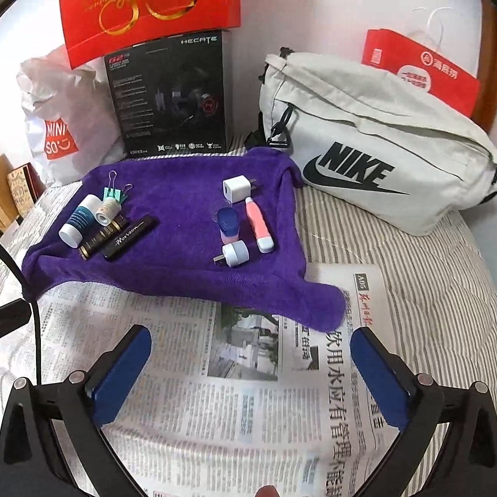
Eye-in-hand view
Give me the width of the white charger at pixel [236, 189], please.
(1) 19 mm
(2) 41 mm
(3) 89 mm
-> 2
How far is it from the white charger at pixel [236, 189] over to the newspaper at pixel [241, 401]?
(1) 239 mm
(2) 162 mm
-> 1
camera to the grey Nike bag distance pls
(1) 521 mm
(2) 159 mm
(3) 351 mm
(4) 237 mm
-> 4
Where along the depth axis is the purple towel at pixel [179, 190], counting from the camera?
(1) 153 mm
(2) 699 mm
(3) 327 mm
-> 3
